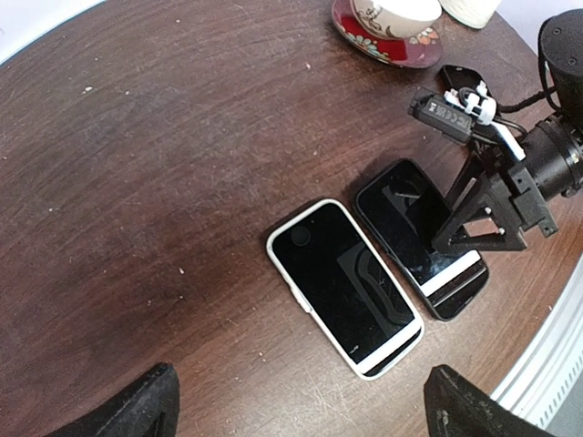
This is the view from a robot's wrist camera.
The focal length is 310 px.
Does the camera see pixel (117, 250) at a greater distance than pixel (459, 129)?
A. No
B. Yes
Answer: B. Yes
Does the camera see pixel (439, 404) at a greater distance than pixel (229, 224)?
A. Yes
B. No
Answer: B. No
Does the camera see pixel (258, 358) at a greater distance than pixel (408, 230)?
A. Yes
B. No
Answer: B. No
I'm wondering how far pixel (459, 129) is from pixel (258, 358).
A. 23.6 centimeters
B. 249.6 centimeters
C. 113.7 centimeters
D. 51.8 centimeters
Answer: A. 23.6 centimeters
